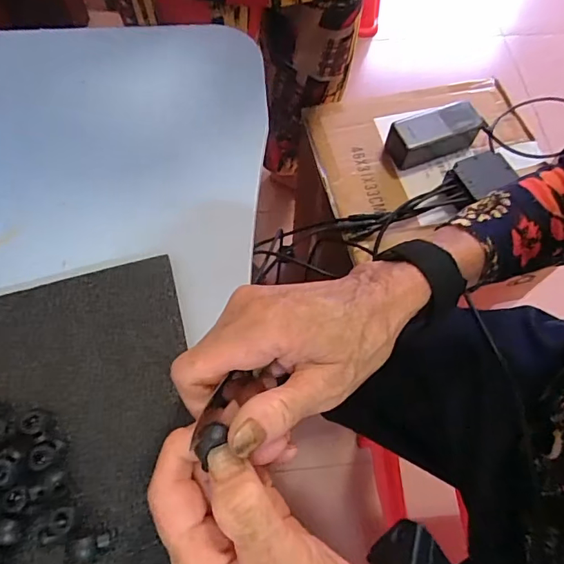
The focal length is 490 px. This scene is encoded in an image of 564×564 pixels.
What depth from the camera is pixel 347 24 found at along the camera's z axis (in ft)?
2.315

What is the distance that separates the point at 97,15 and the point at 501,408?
1.844m

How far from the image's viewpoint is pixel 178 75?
1.458ft

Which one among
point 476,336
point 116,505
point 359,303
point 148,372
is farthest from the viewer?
point 476,336

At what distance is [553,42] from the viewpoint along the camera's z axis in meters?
1.544

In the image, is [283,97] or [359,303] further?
[283,97]

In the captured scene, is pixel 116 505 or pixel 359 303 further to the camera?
pixel 116 505

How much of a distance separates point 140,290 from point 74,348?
57 mm

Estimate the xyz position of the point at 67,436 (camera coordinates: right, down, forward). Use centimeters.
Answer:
(-13.3, 9.6, 31.1)

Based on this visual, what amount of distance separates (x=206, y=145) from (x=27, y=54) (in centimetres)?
19.0

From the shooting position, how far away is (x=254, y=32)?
1.910 ft

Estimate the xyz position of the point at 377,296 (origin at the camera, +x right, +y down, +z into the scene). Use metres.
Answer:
(0.052, 0.008, 0.261)

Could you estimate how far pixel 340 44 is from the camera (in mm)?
740

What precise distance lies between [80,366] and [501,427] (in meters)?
0.339

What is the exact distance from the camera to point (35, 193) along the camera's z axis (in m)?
0.397

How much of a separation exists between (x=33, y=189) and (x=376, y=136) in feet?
1.655

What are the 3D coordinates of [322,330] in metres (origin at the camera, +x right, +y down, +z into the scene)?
(0.020, 0.024, 0.239)

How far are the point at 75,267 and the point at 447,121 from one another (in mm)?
552

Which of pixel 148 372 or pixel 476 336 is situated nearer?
pixel 148 372

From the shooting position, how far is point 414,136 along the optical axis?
0.674m

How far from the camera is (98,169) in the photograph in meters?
0.409

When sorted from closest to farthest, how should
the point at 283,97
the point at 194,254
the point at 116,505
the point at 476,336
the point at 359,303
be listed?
the point at 359,303 → the point at 116,505 → the point at 194,254 → the point at 476,336 → the point at 283,97

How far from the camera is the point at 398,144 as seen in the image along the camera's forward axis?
70.9 cm
